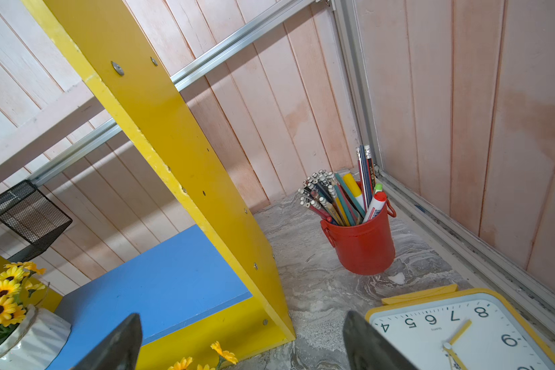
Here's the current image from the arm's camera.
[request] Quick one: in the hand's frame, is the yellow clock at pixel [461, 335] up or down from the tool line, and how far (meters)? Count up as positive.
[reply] -0.155
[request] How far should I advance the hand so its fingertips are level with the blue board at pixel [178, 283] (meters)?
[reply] 0.216
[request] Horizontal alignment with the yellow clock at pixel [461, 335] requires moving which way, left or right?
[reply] right
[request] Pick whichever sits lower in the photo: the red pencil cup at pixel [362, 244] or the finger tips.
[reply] the finger tips
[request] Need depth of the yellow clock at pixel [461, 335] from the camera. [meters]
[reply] 0.254
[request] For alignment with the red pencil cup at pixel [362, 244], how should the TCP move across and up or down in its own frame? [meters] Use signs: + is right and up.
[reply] (+0.178, -0.123)
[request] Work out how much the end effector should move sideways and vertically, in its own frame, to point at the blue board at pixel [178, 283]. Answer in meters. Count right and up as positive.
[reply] (-0.114, -0.202)
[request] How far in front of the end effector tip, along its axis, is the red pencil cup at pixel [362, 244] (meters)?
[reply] 0.214
